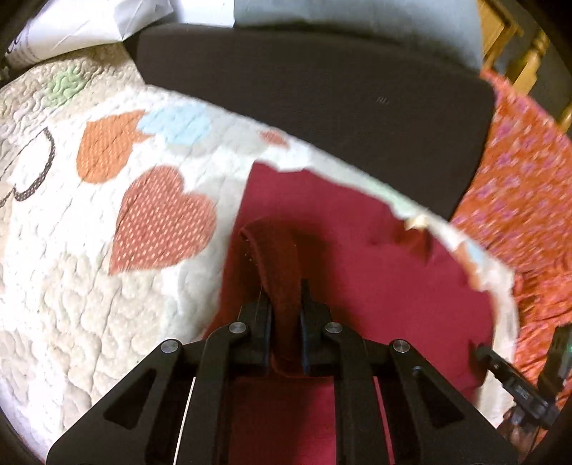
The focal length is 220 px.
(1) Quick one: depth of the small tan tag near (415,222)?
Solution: 22 centimetres
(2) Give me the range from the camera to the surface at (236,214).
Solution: 18 centimetres
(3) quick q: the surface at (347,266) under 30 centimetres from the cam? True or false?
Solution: true
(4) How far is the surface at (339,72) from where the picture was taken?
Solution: 21 centimetres
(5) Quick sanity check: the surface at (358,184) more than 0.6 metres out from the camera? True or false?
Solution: false
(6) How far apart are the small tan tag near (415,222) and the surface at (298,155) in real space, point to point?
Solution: 16 centimetres
